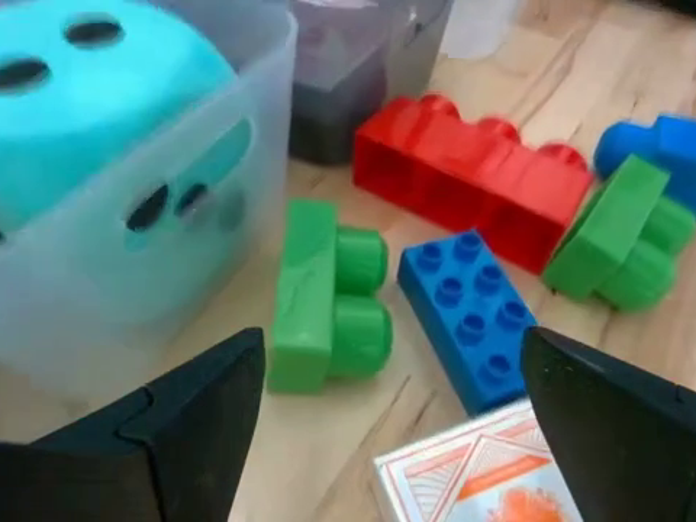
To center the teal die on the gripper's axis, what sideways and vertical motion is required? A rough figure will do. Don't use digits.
four inches to the left, two inches up
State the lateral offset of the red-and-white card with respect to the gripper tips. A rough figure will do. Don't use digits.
one inch to the right
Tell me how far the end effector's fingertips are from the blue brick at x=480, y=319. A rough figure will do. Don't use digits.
two inches
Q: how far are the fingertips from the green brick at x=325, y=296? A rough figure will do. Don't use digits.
two inches
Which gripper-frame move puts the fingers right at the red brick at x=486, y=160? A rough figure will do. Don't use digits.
two inches to the right, one inch up, four inches forward
